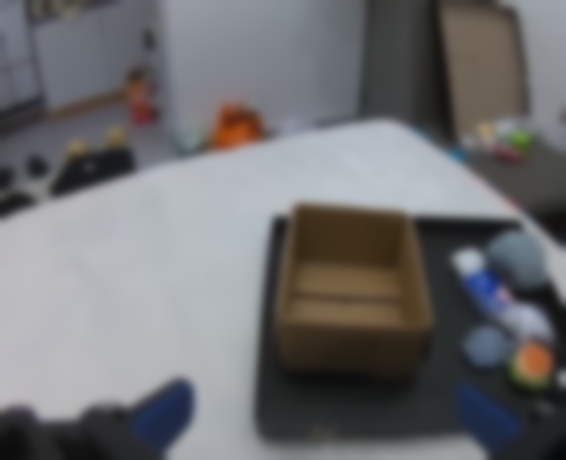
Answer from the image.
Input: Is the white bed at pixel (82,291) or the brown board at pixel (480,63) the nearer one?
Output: The white bed.
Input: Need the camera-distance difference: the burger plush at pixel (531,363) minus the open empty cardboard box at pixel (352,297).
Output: -11.1 cm.
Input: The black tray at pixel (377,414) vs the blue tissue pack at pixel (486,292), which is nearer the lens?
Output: The black tray.
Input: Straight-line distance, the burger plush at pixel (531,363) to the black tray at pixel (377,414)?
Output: 18.8 cm.
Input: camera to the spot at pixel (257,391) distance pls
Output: 39.5 cm.
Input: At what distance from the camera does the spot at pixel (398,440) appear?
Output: 35.9 cm.
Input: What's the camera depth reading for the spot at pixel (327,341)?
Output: 36.9 cm.
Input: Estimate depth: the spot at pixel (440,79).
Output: 95.5 cm.
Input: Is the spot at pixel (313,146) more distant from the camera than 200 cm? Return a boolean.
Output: False
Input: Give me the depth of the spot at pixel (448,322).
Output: 47.2 cm.
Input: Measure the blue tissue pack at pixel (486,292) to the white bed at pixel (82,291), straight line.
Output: 55.8 cm.
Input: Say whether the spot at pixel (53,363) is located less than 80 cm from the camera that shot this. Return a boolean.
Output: True
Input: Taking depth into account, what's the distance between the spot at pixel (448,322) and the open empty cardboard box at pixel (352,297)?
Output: 12.5 cm.
